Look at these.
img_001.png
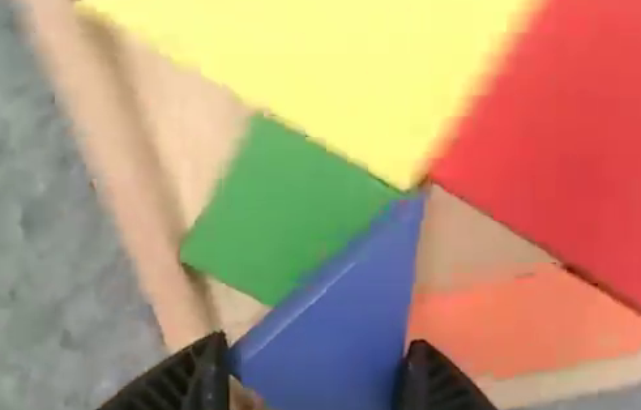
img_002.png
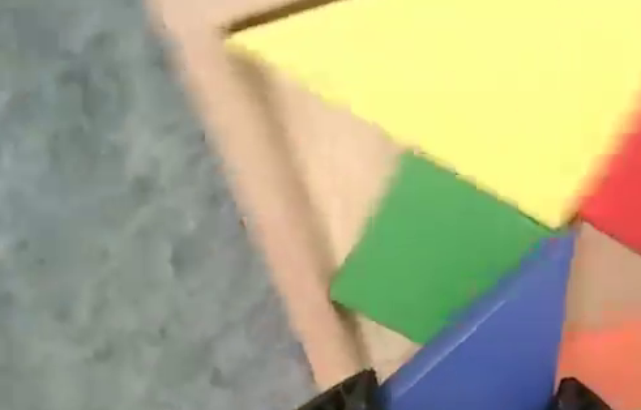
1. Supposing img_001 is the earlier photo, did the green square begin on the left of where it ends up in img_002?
yes
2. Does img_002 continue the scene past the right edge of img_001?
no
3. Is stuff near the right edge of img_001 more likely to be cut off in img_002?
yes
